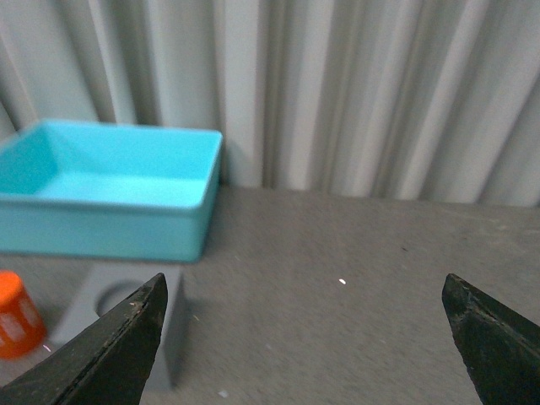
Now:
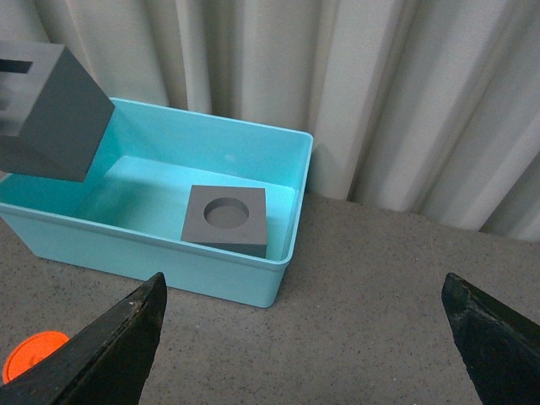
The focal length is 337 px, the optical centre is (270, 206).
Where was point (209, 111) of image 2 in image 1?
[134, 124]
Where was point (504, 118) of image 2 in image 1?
[361, 103]
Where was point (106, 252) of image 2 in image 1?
[46, 228]
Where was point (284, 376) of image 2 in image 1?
[208, 305]
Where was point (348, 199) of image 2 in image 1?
[263, 185]
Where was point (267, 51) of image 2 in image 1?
[174, 67]
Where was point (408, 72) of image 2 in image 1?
[285, 76]
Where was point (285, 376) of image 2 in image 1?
[209, 304]
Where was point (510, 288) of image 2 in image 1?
[390, 230]
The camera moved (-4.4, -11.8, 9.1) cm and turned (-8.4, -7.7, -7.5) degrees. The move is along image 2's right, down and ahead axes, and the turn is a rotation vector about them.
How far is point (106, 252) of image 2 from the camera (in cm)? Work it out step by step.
In image 1: (46, 228)
Lens distortion: small
Corrected for the turn = (46, 228) rotated by (8.4, 7.7, 7.5) degrees = (107, 154)
Disparity in y = 154 - 252 = -98 px
Pixels from centre = 154 - 206 = -52 px
Depth = (focal length · move down - pixels from centre · move ahead) / disparity = (337 · (-11.8) - (-52) · 9.1) / (-98) = (-3976.6 - (-473.2)) / (-98) = -3503.4 / (-98) = 35.7 cm
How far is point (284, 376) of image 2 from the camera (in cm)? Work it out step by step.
In image 1: (208, 305)
Lens distortion: small
Corrected for the turn = (208, 305) rotated by (8.4, 7.7, 7.5) degrees = (246, 247)
Disparity in y = 247 - 376 = -129 px
Pixels from centre = 247 - 206 = 41 px
Depth = (focal length · move down - pixels from centre · move ahead) / disparity = (337 · (-11.8) - 41 · 9.1) / (-129) = (-3976.6 - 373.1) / (-129) = -4349.7 / (-129) = 33.7 cm
